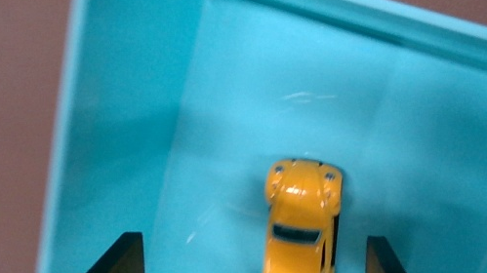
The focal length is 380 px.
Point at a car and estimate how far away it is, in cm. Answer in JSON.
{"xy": [303, 188], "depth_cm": 22.9}
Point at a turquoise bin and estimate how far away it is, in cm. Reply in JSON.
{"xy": [214, 66], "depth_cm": 25.3}
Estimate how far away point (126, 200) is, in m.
0.233
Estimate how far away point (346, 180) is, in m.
0.250
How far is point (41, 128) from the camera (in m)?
0.294
